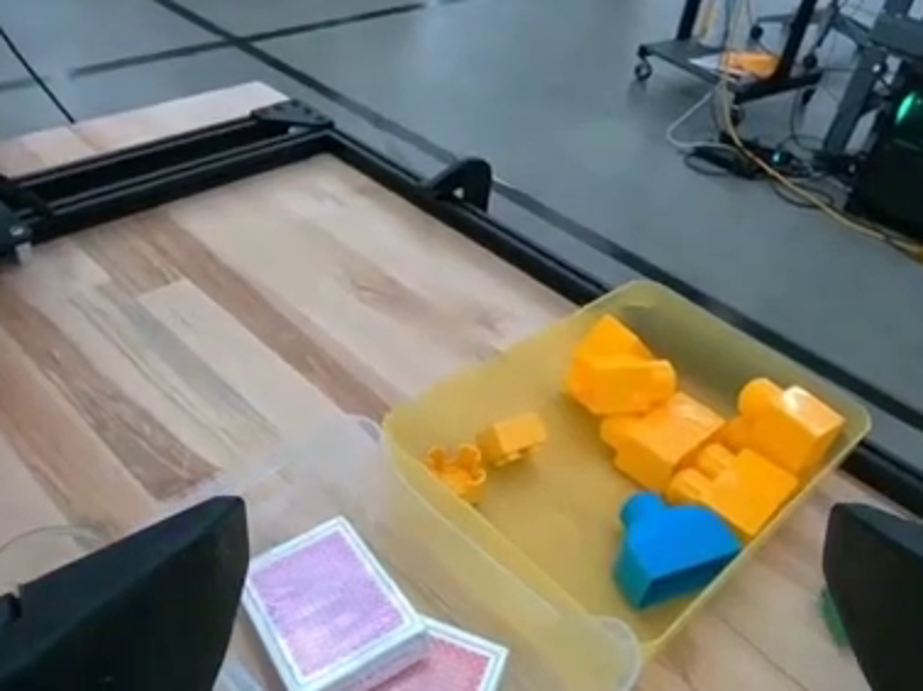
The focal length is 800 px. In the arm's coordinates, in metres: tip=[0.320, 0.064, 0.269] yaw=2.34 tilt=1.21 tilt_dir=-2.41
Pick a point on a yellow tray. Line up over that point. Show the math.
Yellow tray: at (540, 523)
Where the gripper would land: below the picture
Error right in the picture ≈ 0.060 m
Error up in the picture ≈ 0.241 m
Picture right, in the arm's axes = (cos(yaw), sin(yaw)) = (cos(2.34), sin(2.34)) = (-0.696, 0.718)
Picture up, in the arm's axes = (-sin(yaw), cos(yaw)) = (-0.718, -0.696)
Move = error right × picture right + error up × picture up = 0.060 × (-0.696, 0.718) + 0.241 × (-0.718, -0.696) = (-0.215, -0.125) m
Goal = tip + move = (0.320, 0.064) + (-0.215, -0.125) = (0.105, -0.061) m
Length of the move = √((-0.215)² + (-0.125)²) = 0.249 m
Lined up to begin with (within 0.02 m)? 0.249 ≥ 0.02, so no
